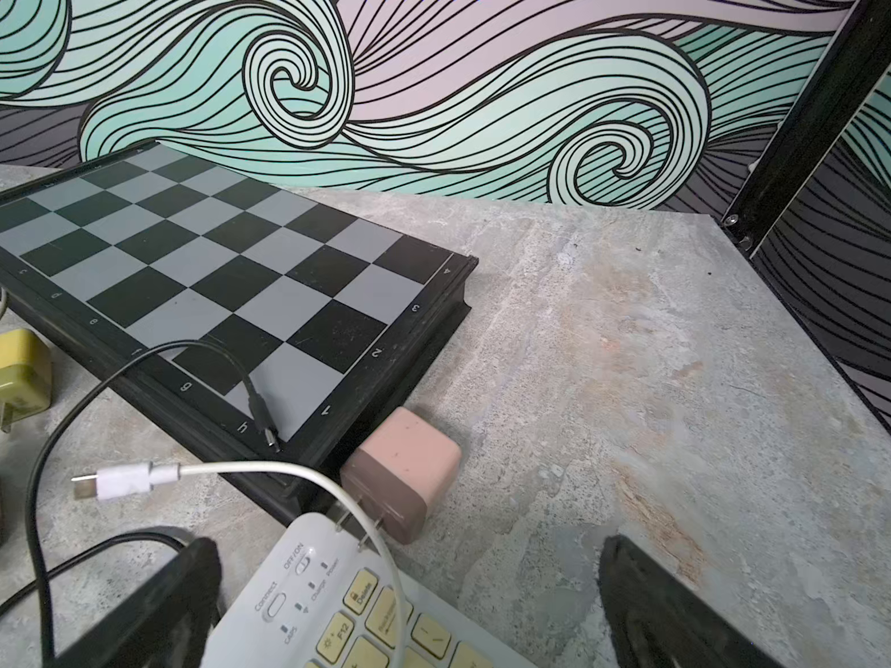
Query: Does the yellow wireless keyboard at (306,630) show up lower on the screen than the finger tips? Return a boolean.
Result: True.
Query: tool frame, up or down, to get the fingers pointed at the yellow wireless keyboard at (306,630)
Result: Shift down.
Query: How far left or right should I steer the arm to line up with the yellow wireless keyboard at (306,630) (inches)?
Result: 1.5 in left, approximately.
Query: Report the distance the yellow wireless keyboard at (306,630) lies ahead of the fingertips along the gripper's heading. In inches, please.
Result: 1.0 in more.
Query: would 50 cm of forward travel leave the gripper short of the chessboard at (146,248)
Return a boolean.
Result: false
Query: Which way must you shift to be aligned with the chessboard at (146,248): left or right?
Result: The answer is left.
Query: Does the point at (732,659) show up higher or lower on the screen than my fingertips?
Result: The point at (732,659) is lower in the image.
